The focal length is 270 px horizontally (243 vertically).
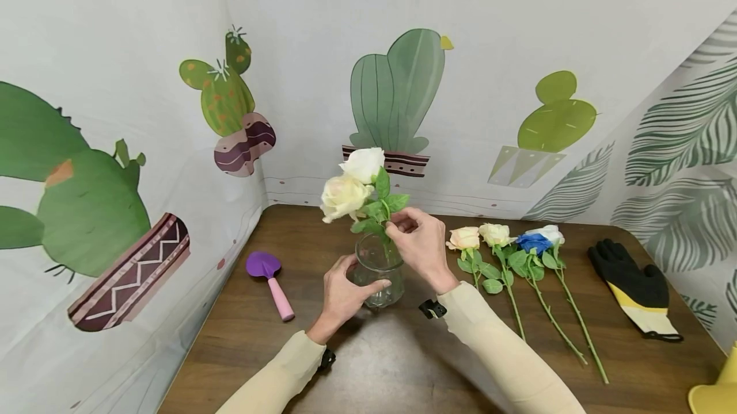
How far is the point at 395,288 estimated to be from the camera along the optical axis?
557mm

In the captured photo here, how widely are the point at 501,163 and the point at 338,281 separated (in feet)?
1.41

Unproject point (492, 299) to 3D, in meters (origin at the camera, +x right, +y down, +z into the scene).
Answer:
(0.265, 0.223, 0.584)

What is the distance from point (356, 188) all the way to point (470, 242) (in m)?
0.38

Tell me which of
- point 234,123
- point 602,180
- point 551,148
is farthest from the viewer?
point 602,180

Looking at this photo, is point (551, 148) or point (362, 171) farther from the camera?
point (551, 148)

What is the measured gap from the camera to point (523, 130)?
1.659 ft

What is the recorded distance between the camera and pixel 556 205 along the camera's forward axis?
680 millimetres

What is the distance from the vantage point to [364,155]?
0.40m

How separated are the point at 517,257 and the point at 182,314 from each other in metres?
0.70

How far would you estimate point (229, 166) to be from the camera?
531 millimetres

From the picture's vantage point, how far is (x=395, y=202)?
0.44 m

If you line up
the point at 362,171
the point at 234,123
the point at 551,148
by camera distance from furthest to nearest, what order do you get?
1. the point at 551,148
2. the point at 234,123
3. the point at 362,171

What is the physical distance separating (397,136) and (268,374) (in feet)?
1.65

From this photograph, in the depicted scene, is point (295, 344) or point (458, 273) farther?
point (458, 273)

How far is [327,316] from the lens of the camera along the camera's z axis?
44.3 cm

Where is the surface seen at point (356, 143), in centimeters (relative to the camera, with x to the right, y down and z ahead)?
(-2.8, -14.6, 56.2)

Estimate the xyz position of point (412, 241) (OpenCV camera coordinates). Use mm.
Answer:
(63, 58, 400)

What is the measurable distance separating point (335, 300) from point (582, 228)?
0.69m

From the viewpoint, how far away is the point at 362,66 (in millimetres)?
437

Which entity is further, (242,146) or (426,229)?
(242,146)

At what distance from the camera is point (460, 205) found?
0.71 meters

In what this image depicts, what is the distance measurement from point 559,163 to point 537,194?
0.368 feet
